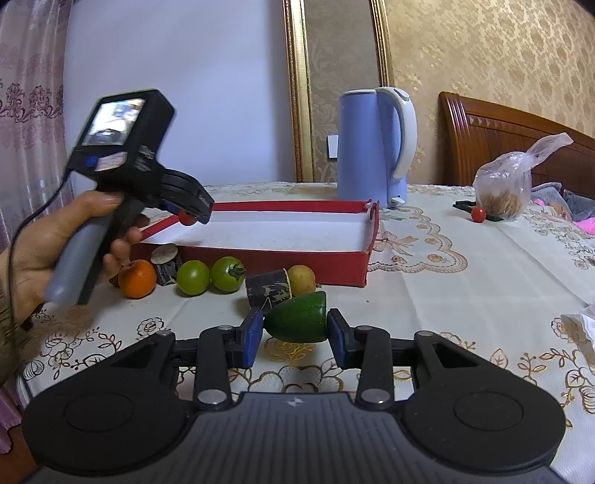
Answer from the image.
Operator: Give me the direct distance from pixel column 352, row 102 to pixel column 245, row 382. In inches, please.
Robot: 19.5 in
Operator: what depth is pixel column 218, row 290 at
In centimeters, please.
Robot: 26.8 cm
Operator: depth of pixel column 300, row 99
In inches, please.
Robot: 36.9 in
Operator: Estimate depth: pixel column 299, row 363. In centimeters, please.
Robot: 17.0 cm
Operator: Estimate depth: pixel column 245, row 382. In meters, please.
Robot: 0.159 m
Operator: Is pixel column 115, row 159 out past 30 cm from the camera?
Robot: No
